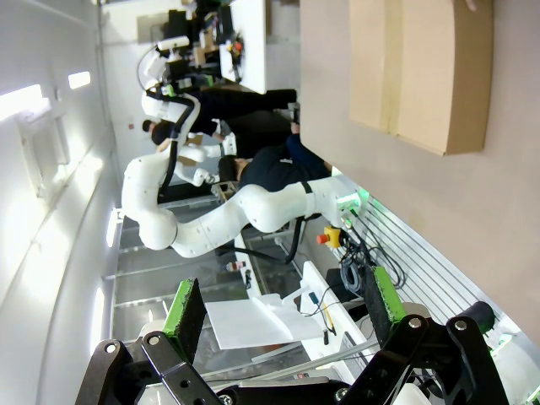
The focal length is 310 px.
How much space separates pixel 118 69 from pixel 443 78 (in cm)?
581.0

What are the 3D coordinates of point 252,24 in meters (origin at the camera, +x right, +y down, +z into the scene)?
(-0.101, -1.042, 1.498)

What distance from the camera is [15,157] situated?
5.607 ft

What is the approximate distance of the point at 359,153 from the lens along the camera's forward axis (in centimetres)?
74.4

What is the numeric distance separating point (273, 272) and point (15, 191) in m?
3.053

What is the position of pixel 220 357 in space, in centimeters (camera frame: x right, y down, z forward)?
(-44.6, 130.6, 250.1)

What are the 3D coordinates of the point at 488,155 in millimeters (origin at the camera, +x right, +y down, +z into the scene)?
(338, -85, 387)

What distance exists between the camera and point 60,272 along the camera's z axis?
6.976 ft

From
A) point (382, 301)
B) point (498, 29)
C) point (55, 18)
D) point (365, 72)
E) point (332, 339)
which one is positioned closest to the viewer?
point (382, 301)

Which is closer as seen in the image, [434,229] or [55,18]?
[434,229]

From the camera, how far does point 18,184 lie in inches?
67.93

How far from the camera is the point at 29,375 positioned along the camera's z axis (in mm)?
1249

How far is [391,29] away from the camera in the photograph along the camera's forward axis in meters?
0.393

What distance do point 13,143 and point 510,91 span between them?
2682mm

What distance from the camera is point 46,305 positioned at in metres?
1.761

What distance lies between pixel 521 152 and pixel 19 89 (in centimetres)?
302.8

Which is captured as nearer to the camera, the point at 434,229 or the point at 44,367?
the point at 434,229

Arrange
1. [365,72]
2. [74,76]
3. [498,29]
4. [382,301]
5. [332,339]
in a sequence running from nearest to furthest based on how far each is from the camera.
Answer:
[382,301]
[498,29]
[365,72]
[332,339]
[74,76]

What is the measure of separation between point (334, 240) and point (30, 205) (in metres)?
2.219

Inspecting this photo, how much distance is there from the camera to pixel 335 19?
68.7cm

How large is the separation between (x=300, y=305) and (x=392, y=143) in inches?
37.31

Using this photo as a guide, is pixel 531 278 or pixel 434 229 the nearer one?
pixel 531 278

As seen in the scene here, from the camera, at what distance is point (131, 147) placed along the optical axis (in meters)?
5.310
